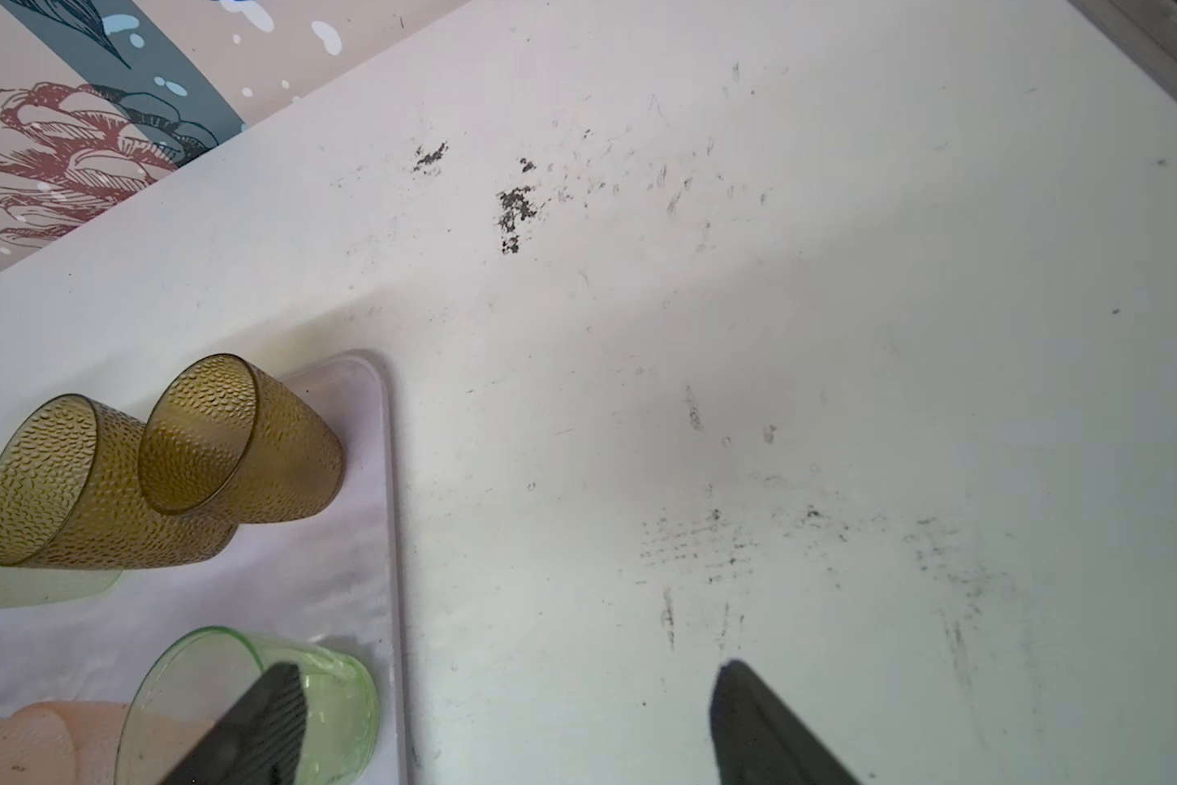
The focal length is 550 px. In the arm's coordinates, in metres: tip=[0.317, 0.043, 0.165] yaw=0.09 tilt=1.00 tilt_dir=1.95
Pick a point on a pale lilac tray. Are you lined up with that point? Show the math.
Pale lilac tray: pixel (302, 581)
Where the gripper would land if lowered vertically: (656, 678)
Offset right in the image ≈ -0.183 m
Offset up in the image ≈ 0.044 m
Image right, in the arm's axes = (cos(yaw), sin(yaw)) = (cos(0.09), sin(0.09)) = (0.996, 0.090)
Image up, in the arm's axes = (-sin(yaw), cos(yaw)) = (-0.090, 0.996)
Move = offset right · image right + offset up · image up = -0.183 · (0.996, 0.090) + 0.044 · (-0.090, 0.996) = (-0.186, 0.027) m
New position = tip + move = (0.317, 0.043) + (-0.186, 0.027) = (0.131, 0.070) m
Distance to move = √((-0.186)² + 0.027²) = 0.188 m
Lined up (within 0.02 m)? 0.188 ≥ 0.02, so no
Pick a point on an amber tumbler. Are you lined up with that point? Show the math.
Amber tumbler: pixel (101, 531)
Where the gripper would land if lowered vertically: (656, 678)
Offset right in the image ≈ -0.228 m
Offset up in the image ≈ 0.057 m
Image right, in the arm's axes = (cos(yaw), sin(yaw)) = (cos(0.09), sin(0.09)) = (0.996, 0.090)
Image up, in the arm's axes = (-sin(yaw), cos(yaw)) = (-0.090, 0.996)
Move = offset right · image right + offset up · image up = -0.228 · (0.996, 0.090) + 0.057 · (-0.090, 0.996) = (-0.232, 0.036) m
New position = tip + move = (0.317, 0.043) + (-0.232, 0.036) = (0.085, 0.079) m
Distance to move = √((-0.232)² + 0.036²) = 0.235 m
Lined up (within 0.02 m)? 0.235 ≥ 0.02, so no
